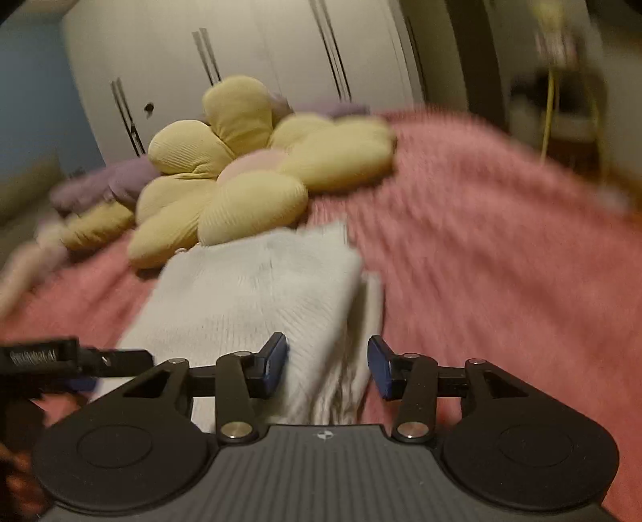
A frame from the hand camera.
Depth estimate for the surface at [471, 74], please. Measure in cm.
That's 247.5cm.
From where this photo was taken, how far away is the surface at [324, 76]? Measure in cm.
Its depth is about 161.5cm.
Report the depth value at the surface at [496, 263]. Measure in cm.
Approximately 19.9cm.
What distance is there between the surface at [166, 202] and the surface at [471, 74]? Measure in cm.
They're about 341.2cm apart.
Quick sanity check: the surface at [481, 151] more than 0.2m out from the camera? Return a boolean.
true
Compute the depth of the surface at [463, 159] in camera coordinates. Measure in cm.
I'd say 36.5cm.
